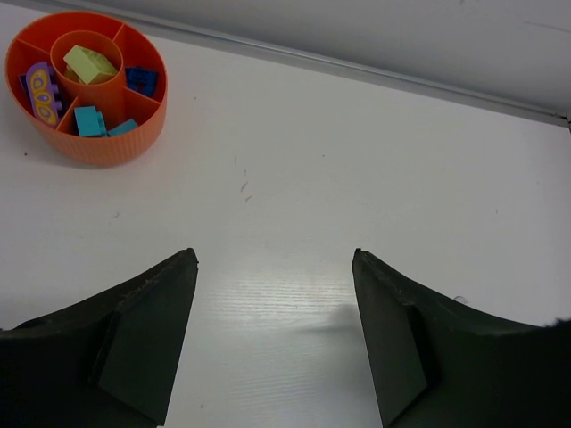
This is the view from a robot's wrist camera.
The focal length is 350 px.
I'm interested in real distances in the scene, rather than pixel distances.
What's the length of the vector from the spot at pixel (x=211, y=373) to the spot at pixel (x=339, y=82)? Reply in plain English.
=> The 3D distance between the spot at pixel (x=211, y=373) and the spot at pixel (x=339, y=82) comes to 48.3 centimetres.
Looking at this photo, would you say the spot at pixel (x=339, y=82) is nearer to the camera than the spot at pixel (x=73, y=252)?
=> No
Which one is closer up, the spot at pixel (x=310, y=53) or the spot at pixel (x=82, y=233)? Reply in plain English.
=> In this photo, of the spot at pixel (x=310, y=53) and the spot at pixel (x=82, y=233), the one closer to the camera is the spot at pixel (x=82, y=233).
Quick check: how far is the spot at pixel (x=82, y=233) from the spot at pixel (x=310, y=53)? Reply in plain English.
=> The actual distance between the spot at pixel (x=82, y=233) and the spot at pixel (x=310, y=53) is close to 45.6 centimetres.
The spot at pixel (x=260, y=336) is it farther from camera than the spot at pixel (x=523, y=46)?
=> No
